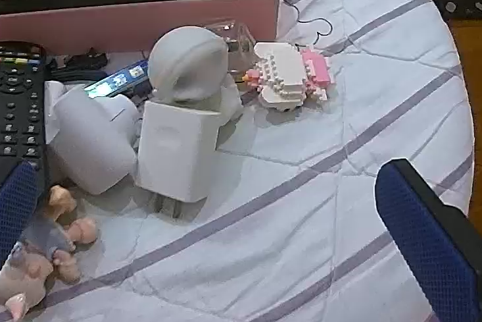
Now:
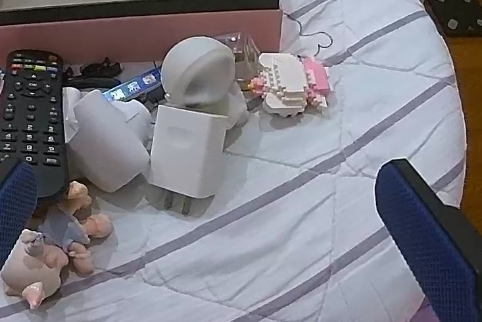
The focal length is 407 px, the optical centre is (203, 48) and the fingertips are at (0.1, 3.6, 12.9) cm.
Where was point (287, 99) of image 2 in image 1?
[285, 92]
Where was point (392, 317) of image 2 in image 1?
out of view
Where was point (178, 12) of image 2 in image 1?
out of view
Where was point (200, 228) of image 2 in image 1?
[192, 233]
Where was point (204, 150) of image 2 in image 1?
[194, 151]
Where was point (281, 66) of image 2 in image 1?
[278, 57]
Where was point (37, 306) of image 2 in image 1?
[21, 317]
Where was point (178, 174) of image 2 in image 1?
[167, 176]
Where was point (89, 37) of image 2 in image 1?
[73, 27]
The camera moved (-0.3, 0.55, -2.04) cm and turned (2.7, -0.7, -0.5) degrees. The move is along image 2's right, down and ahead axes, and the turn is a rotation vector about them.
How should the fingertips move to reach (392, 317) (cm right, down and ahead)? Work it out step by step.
Match in image 1: out of view, so can't triangulate
Estimated depth ≈ 17.3 cm
Right of the camera ≈ 10.7 cm
Down from the camera ≈ 15.1 cm
From the fingertips = (right, down, depth) - fingertips = (10.7, 15.1, 17.3) - (0.1, 3.6, 12.9) = (10.6, 11.5, 4.4) cm
Between the fingers? no
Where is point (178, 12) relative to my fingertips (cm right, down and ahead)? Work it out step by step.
Match in image 1: out of view, so can't triangulate
Estimated depth ≈ 28.8 cm
Right of the camera = (x - centre x) * depth / focal length = (178 - 203) * 28.8 / 407 = -1.8 cm
Down from the camera = (y - centre y) * depth / focal length = (12 - 48) * 28.8 / 407 = -2.5 cm
From the fingertips = (right, down, depth) - fingertips = (-1.8, -2.5, 28.8) - (0.1, 3.6, 12.9) = (-1.9, -6.1, 15.9) cm
Between the fingers? no
